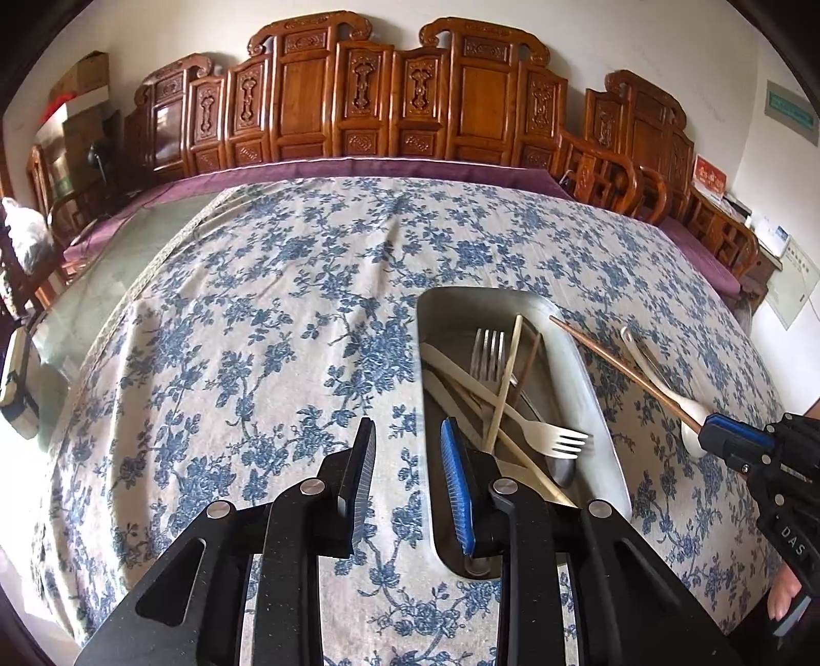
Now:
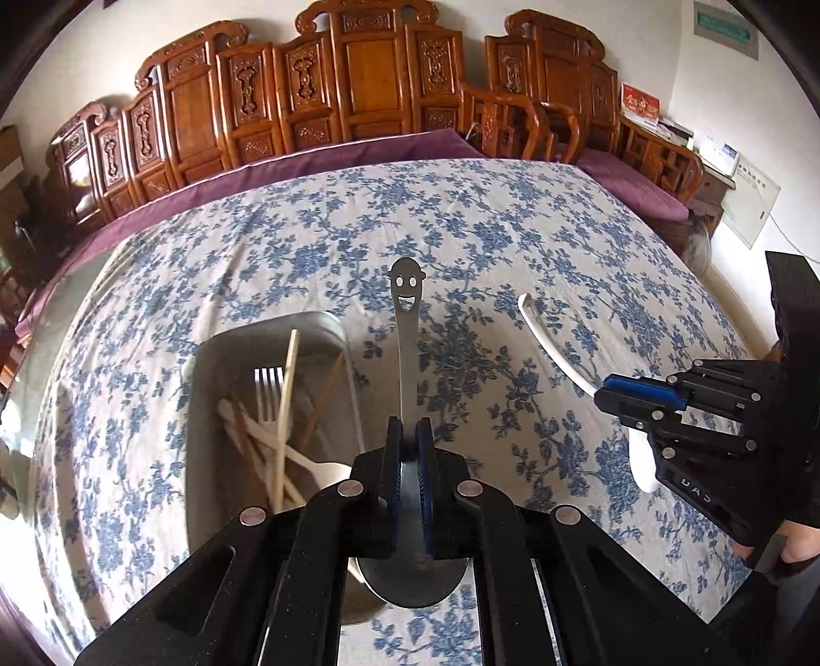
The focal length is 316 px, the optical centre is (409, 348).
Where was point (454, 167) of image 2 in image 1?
[571, 208]
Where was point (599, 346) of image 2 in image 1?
[693, 375]
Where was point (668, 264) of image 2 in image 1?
[731, 326]
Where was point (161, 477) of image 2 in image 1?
[315, 425]
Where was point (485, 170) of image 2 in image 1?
[596, 217]
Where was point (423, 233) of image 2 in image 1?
[565, 258]
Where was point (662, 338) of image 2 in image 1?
[729, 380]
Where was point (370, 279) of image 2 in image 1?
[533, 284]
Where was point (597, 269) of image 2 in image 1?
[686, 318]
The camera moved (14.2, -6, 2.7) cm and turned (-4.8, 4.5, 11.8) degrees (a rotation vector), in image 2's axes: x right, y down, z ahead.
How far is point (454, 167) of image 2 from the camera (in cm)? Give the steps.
In image 1: (571, 208)
Lens distortion: too large to triangulate
Depth ≈ 52.1 cm
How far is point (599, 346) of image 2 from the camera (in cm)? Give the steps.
In image 1: (693, 375)
Lens distortion: too large to triangulate
Depth ≈ 27.3 cm
